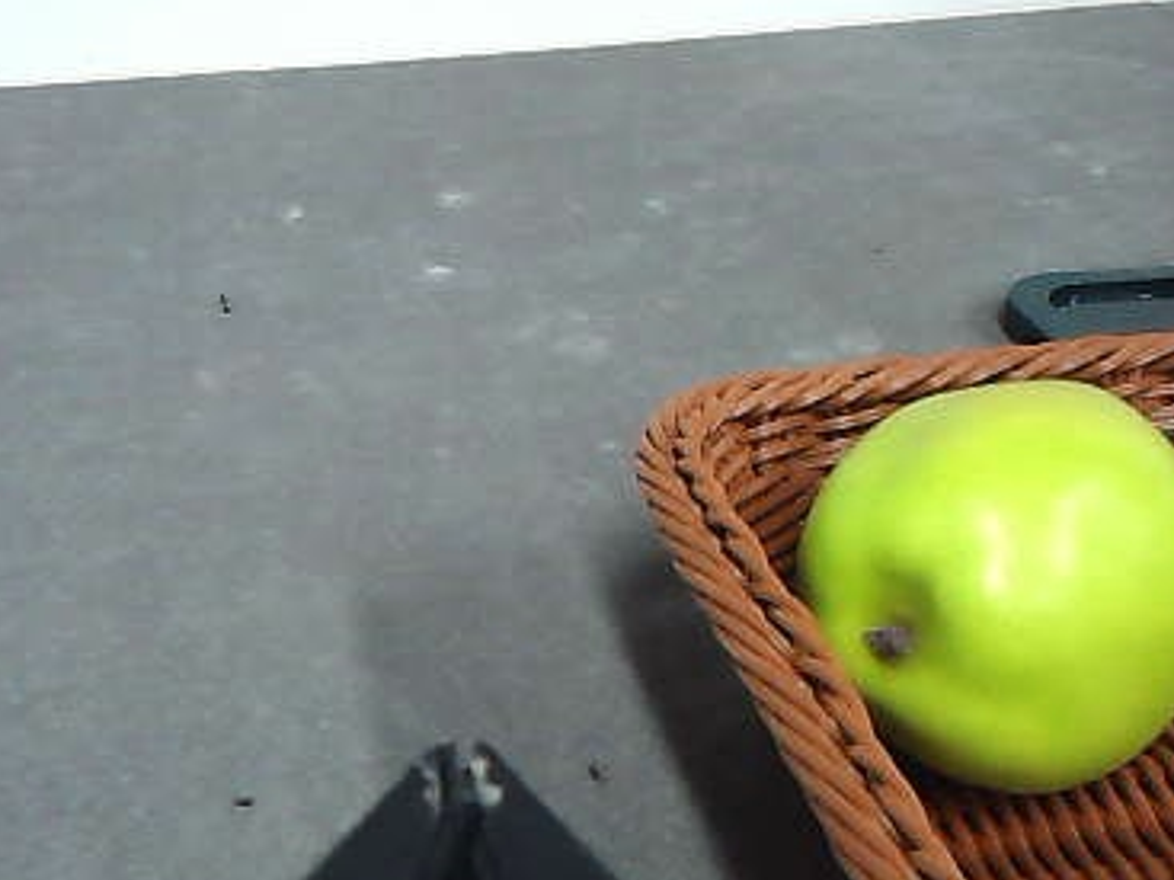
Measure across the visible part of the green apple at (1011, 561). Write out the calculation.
Physical size ≈ 7.2 cm
Opposite edges: (903, 409), (1144, 747)
Size in the image = √((1144 - 903)² + (747 - 409)²) = 415 px
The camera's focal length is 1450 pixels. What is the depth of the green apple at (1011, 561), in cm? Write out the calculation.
Distance from the camera = focal length × physical size / size in the image = 1450 × 7.2 / 415 = 25.2 cm
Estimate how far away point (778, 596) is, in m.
0.243
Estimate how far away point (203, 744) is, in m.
0.313
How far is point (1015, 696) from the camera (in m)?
0.241
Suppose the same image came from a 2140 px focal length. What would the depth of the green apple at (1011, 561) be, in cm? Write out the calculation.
Distance from the camera = focal length × physical size / size in the image = 2140 × 7.2 / 415 = 37.1 cm
